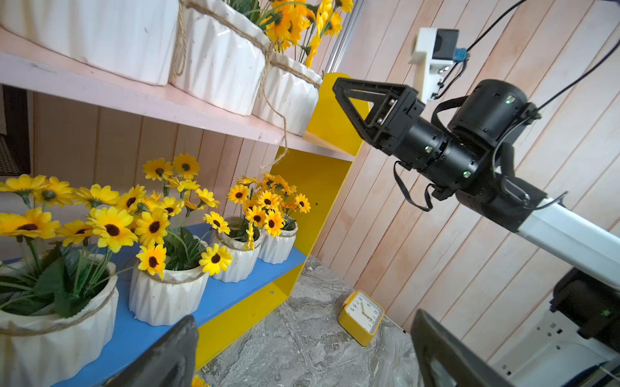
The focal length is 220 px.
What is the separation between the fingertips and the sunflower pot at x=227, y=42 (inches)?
about 8.8 inches
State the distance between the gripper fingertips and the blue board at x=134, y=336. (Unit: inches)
about 11.0 inches
